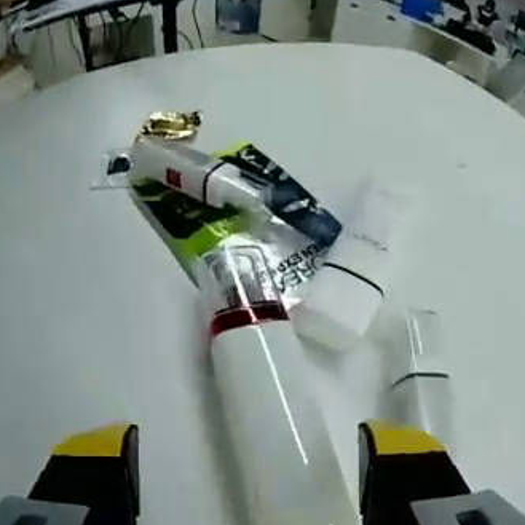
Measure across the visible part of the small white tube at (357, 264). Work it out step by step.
Physical size ≈ 3.9 cm
Endpoints: (331, 249), (388, 282)
Apparent size = sqrt((388 - 331)^2 + (282 - 249)^2) = 66 px
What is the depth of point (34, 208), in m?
0.246
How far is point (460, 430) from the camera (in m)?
0.157
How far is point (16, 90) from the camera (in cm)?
107.3
